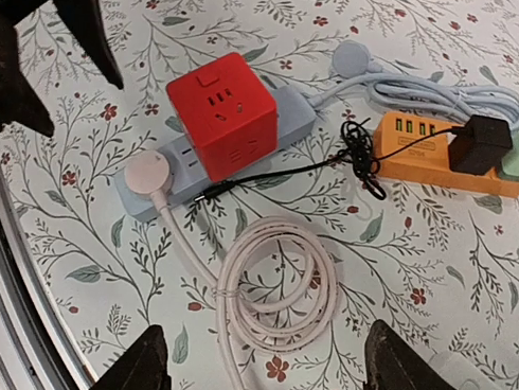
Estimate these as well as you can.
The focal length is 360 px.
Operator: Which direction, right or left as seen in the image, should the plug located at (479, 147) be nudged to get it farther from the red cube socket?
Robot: right
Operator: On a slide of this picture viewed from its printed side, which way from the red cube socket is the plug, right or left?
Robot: right
